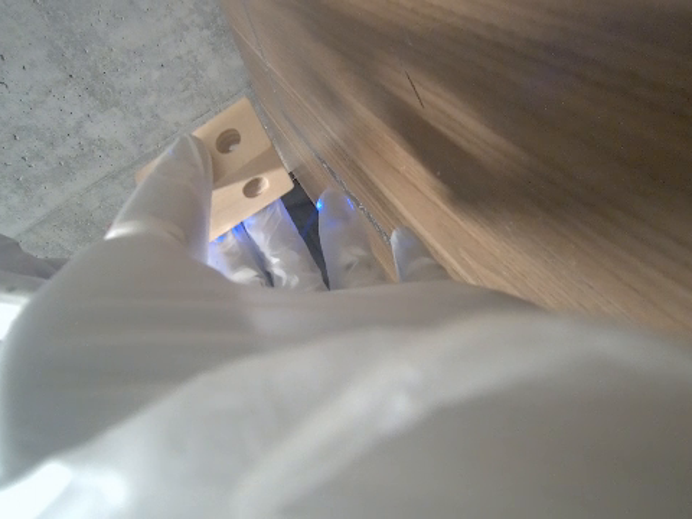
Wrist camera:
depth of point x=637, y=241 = 0.125 m.
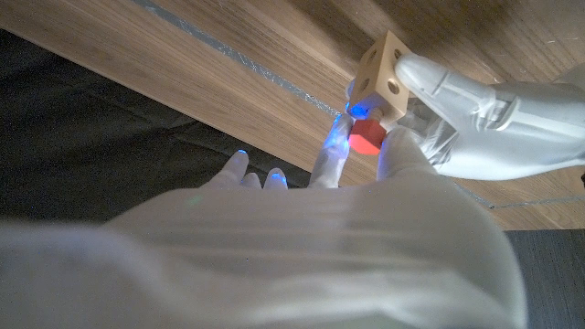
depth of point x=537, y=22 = 0.209 m.
